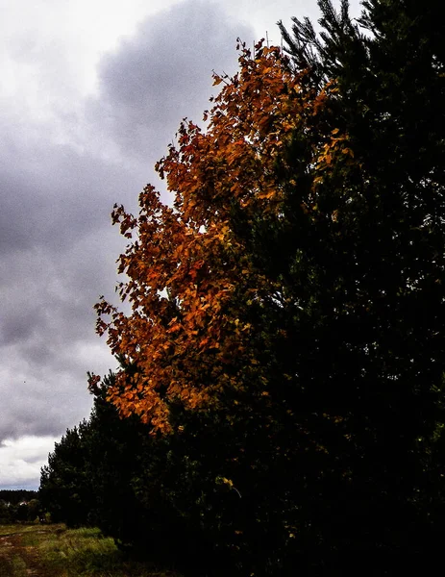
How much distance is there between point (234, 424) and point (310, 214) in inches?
142

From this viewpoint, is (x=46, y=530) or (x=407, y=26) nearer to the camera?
(x=407, y=26)

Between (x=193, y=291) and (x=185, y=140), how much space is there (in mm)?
4698

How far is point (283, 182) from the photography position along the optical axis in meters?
7.50

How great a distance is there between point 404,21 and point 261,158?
3.52 metres

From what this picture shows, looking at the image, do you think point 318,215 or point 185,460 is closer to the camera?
point 318,215

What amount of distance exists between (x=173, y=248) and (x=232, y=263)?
2033mm

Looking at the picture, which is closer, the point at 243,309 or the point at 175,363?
the point at 243,309

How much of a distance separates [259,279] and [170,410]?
3.07 metres

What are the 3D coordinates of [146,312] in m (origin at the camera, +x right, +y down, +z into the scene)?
(-1.91, 0.59, 10.71)

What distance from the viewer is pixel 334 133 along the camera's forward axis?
7.84 meters

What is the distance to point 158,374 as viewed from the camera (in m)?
9.77

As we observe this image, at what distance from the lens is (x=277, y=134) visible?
8.64 meters

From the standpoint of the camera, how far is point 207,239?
28.5 ft

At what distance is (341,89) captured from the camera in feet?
26.7

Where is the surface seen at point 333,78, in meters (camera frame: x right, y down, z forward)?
(2.45, -4.65, 9.41)

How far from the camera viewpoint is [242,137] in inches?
391

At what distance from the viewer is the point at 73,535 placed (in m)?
23.7

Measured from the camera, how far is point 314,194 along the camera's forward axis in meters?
7.75

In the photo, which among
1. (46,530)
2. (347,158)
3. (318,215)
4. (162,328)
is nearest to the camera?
(318,215)

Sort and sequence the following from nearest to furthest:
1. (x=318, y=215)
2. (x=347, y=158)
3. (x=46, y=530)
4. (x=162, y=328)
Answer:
(x=318, y=215), (x=347, y=158), (x=162, y=328), (x=46, y=530)

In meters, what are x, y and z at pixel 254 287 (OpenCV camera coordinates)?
(0.61, -0.03, 8.22)

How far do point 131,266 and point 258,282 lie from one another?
384 cm
